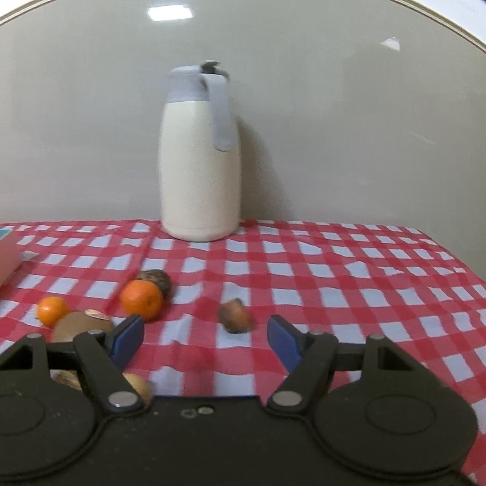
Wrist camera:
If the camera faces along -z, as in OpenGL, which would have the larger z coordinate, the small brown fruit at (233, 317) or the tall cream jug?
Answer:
The small brown fruit
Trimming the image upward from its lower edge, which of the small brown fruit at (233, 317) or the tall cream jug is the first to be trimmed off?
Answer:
The small brown fruit
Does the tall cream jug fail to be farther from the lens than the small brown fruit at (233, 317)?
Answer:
No
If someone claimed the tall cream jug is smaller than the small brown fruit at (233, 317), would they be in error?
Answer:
Yes
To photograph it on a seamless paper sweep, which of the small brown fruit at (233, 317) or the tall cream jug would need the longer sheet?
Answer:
The tall cream jug
